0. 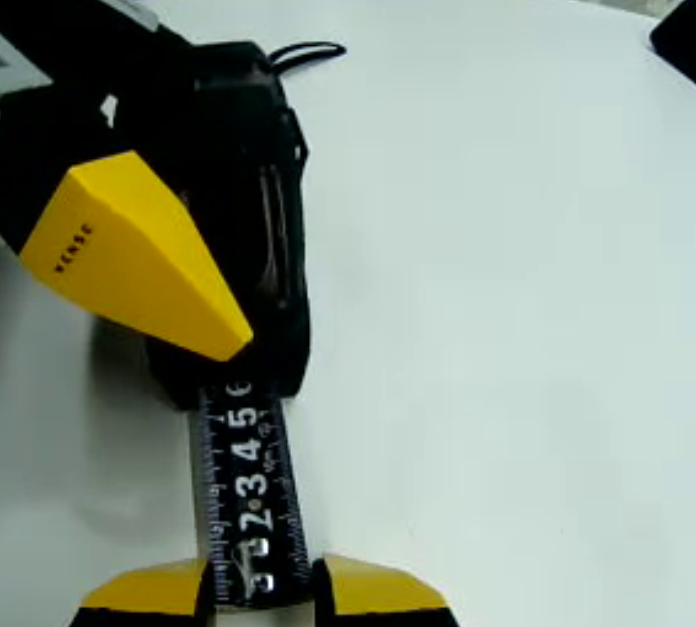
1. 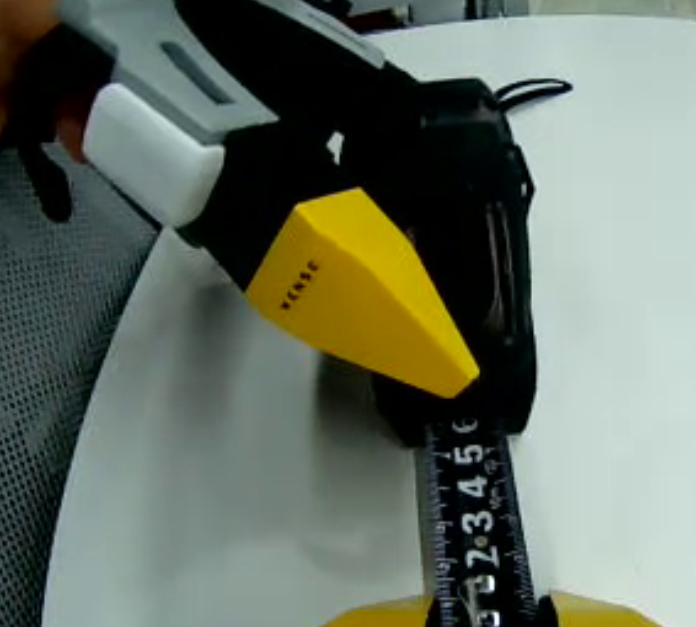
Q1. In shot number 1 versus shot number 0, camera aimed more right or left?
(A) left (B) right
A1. A

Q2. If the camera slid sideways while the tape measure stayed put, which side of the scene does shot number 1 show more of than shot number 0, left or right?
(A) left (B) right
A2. A

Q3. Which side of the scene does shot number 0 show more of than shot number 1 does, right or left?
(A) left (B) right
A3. B

